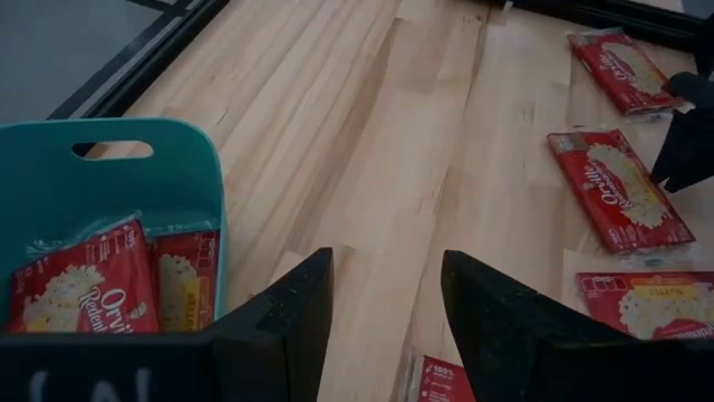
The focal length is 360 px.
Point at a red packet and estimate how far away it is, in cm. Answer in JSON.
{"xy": [636, 219], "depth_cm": 39.1}
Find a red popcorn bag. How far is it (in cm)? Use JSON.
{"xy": [626, 73], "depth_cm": 52.6}
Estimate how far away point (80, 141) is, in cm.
28.6
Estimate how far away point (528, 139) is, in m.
0.458
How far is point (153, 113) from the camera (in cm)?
42.9
